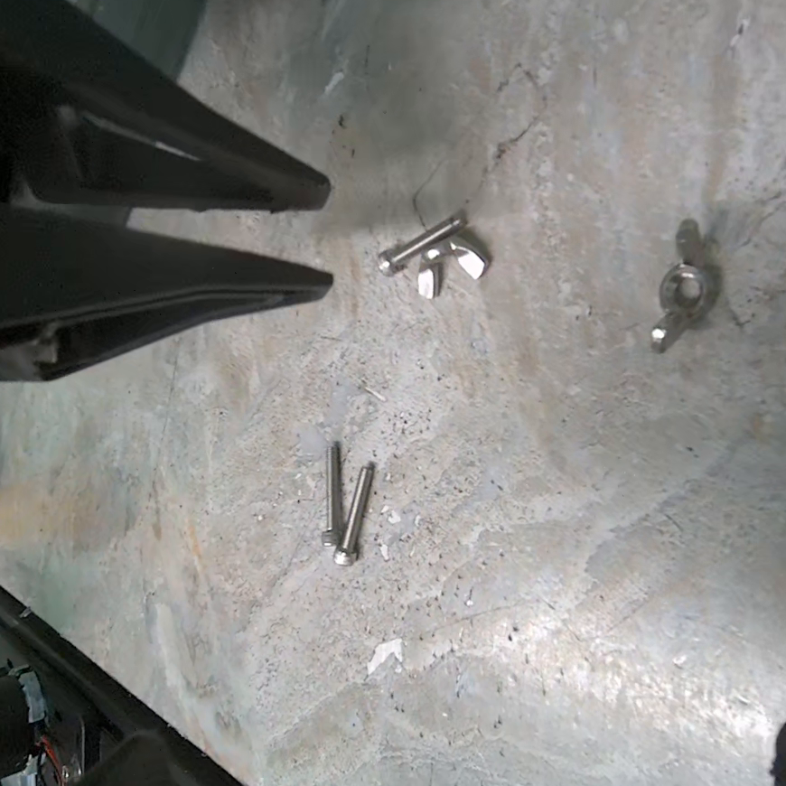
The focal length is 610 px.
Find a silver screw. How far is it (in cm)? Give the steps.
Location: (347, 553)
Opposite edges: (343, 565), (373, 466)
Size in pixels = sqrt((373 - 343)^2 + (565 - 466)^2) = 103 px
Real size ≈ 3.7 cm
Distance = focal length * real size / size in pixels = 610 * 3.7 / 103 = 21.9 cm
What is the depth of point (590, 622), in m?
0.168
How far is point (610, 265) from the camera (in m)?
0.164
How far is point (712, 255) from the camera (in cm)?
14.7
